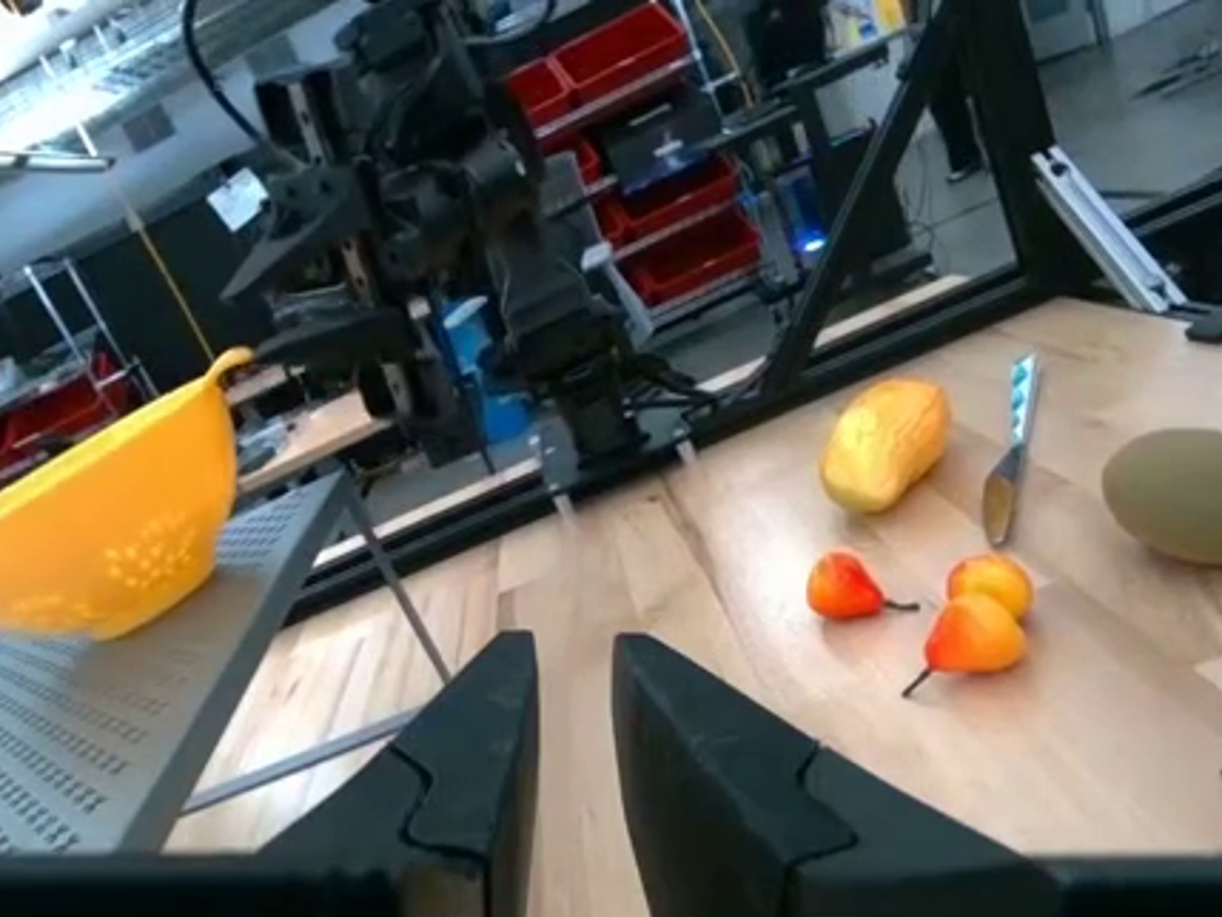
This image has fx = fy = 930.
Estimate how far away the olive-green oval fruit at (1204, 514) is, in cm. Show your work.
True size ≈ 5.4 cm
Edge pixels: (1204, 431), (1204, 565)
Size in pixels = 565 - 431 = 134 px
Depth = focal length × true size / size in pixels = 930 × 5.4 / 134 = 37.5 cm
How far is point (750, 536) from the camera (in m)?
0.571
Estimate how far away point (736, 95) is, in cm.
414.7
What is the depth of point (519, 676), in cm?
9.1
